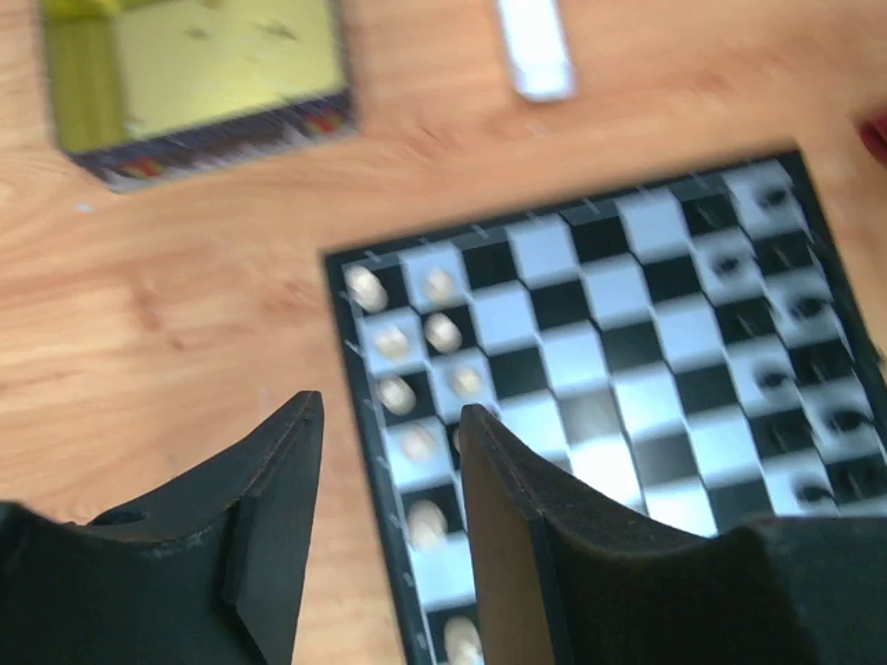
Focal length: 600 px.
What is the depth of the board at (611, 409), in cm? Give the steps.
Physical size ≈ 28.3 cm
Opposite edges: (365, 464), (876, 351)
Size in the image = √((876 - 365)² + (464 - 351)²) = 523 px
Distance = focal length · physical size / size in the image = 600 · 28.3 / 523 = 32.5 cm
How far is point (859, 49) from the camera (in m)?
0.362
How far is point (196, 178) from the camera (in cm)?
37.7
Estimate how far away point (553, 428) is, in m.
0.324
